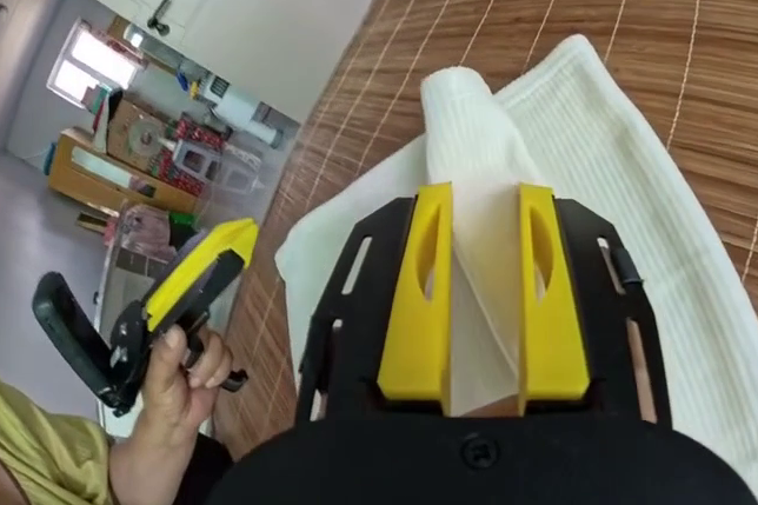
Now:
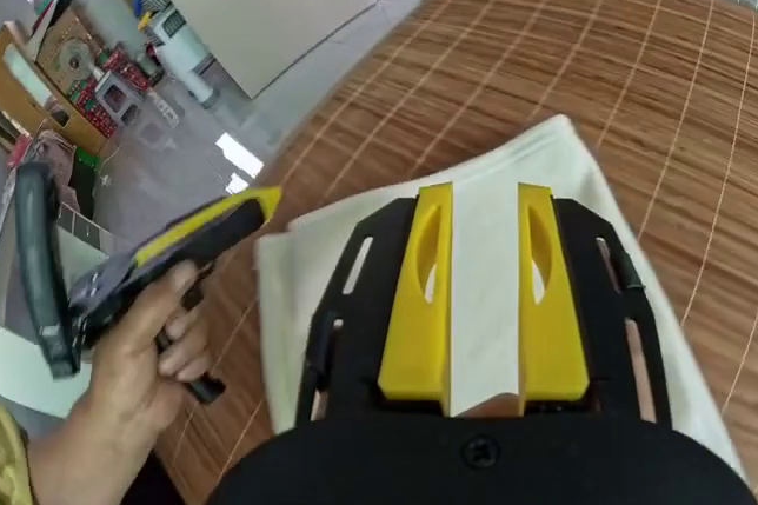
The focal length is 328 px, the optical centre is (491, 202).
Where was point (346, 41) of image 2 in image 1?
hidden
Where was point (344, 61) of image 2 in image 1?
hidden
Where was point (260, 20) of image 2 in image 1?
[293, 57]
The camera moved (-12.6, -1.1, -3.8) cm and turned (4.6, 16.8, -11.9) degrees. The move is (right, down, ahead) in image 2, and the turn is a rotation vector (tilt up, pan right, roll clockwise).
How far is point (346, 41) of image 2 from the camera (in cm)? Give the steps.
Same point in image 1: hidden, so can't triangulate
Depth by eye ≈ 135.0 cm
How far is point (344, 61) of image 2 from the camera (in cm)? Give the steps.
Same point in image 1: hidden, so can't triangulate
Depth by eye ≈ 127.9 cm
